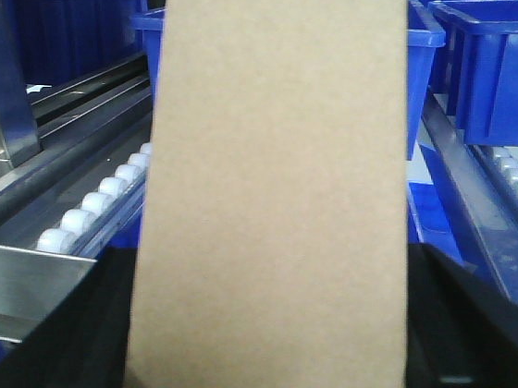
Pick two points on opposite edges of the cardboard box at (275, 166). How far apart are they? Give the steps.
Physical span ≈ 4.7 cm
Endpoints: (150, 166), (404, 166)
Span in the image = 404 − 150 = 254 px
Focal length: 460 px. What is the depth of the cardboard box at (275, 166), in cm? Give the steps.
Distance = focal length × physical span / span in the image = 460 × 4.7 / 254 = 8.5 cm
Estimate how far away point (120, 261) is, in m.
0.098
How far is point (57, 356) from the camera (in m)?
0.072
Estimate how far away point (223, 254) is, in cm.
8.2
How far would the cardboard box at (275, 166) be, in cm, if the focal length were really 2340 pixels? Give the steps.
Distance = focal length × physical span / span in the image = 2340 × 4.7 / 254 = 43.3 cm
